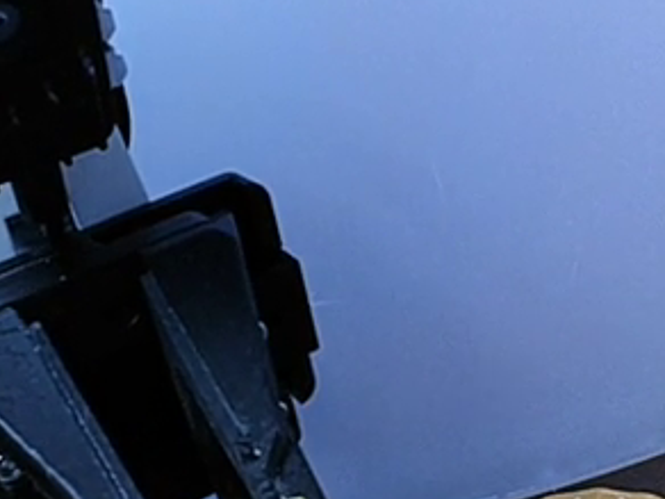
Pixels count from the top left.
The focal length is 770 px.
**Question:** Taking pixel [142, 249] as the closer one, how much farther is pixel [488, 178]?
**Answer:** around 21.5 inches

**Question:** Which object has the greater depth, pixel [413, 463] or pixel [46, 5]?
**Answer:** pixel [413, 463]

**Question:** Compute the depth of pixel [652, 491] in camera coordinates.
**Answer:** around 27.0 inches

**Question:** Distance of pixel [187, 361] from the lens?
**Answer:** around 5.4 inches

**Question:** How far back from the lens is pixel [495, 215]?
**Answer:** around 27.9 inches

